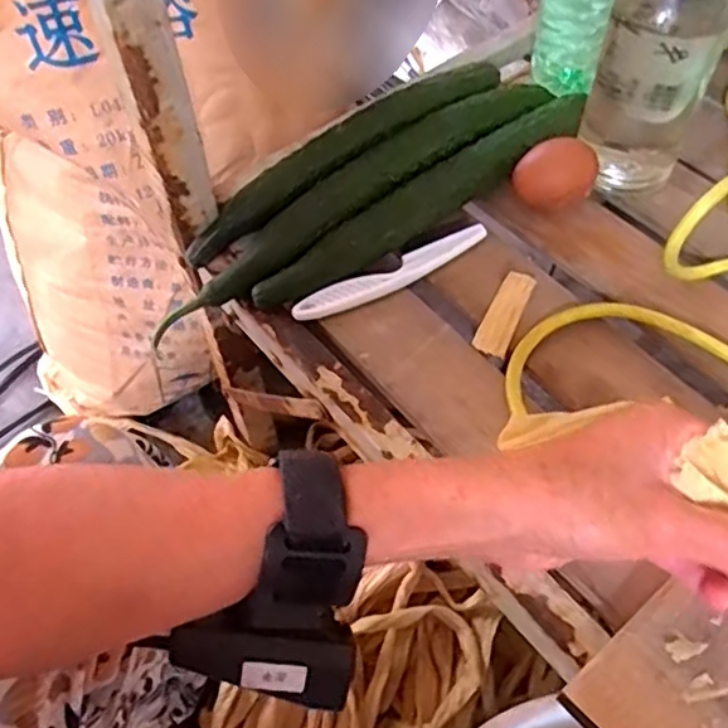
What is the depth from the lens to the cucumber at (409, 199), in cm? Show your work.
Opposite edges: (262, 309), (583, 97)
Physical span across the line of sight ~ 25.2 cm
Span in the image = sqrt((583 - 262)**2 + (309 - 97)**2) = 385 px
Focal length ~ 730 px
Distance = focal length * physical span / span in the image = 730 * 25.2 / 385 = 47.8 cm
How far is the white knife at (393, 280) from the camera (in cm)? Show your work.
Opposite edges: (294, 318), (487, 235)
Physical span across the line of sight ~ 13.2 cm
Span in the image = sqrt((487 - 294)**2 + (318 - 235)**2) = 210 px
Distance = focal length * physical span / span in the image = 730 * 13.2 / 210 = 45.9 cm
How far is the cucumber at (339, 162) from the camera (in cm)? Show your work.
Opposite edges: (154, 350), (480, 80)
Physical span across the line of sight ~ 27.9 cm
Span in the image = sqrt((480 - 154)**2 + (350 - 80)**2) = 423 px
Distance = focal length * physical span / span in the image = 730 * 27.9 / 423 = 48.1 cm
